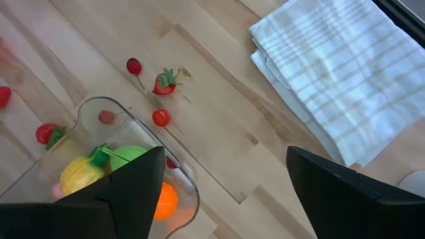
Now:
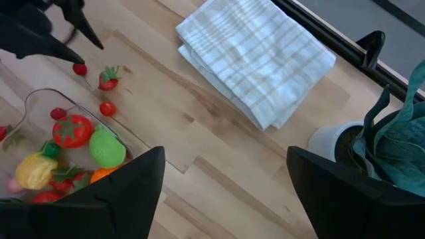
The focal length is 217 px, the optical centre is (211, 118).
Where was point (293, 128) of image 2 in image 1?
[379, 167]
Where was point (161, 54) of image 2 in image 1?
[228, 58]
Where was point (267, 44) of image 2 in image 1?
[363, 59]
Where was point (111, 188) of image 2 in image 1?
on the gripper
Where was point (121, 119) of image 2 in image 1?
[175, 131]
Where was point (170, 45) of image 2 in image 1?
[238, 47]
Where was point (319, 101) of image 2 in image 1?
[418, 138]
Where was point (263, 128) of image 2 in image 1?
[347, 165]
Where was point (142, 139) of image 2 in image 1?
[196, 157]
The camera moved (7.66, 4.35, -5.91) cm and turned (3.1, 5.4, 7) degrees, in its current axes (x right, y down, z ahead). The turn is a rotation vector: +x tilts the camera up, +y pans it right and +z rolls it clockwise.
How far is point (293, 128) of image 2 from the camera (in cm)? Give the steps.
Match in image 1: (379, 167)
Lens distortion: small
Corrected for the turn = (379, 167) rotated by (-3.1, -5.4, -7) degrees = (355, 157)
Shift in x = 355 − 293 = 62 px
Pixels from centre = 355 − 211 = 144 px
Depth = (focal length × move right − pixels from centre × move ahead) ÷ shift = (217 × 7.66 − 144 × (-5.91)) ÷ 62 = (1662.22 − (-851.04)) ÷ 62 = 2513.26 ÷ 62 = 40.5 cm
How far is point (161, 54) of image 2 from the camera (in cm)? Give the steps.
Match in image 1: (228, 58)
Lens distortion: small
Corrected for the turn = (228, 58) rotated by (-3.1, -5.4, -7) degrees = (201, 70)
Shift in x = 201 − 161 = 40 px
Pixels from centre = 201 − 211 = -10 px
Depth = (focal length × move right − pixels from centre × move ahead) ÷ shift = (217 × 7.66 − (-10) × (-5.91)) ÷ 40 = (1662.22 − 59.1) ÷ 40 = 1603.12 ÷ 40 = 40.1 cm
